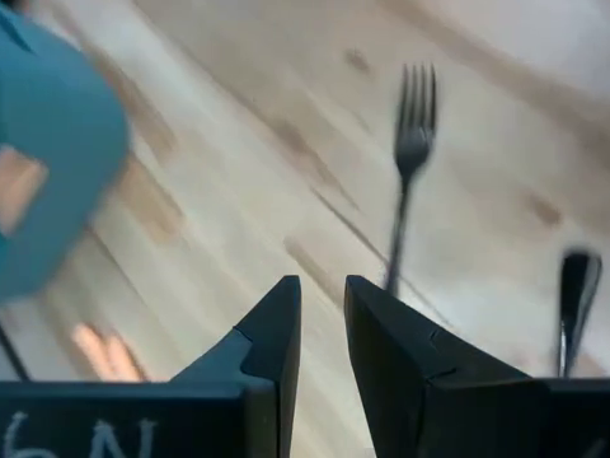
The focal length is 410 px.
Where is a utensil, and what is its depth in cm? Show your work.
Pixel: (580, 277)
Endpoints: (556, 368), (586, 248)
Span in the image = √((586 − 556)² + (368 − 248)²) = 124 px
True span ≈ 6.5 cm
Distance = focal length × true span ÷ span in the image = 410 × 6.5 ÷ 124 = 21.5 cm
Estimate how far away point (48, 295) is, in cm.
42.2
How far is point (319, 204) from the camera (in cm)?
28.0
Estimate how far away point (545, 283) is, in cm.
21.9
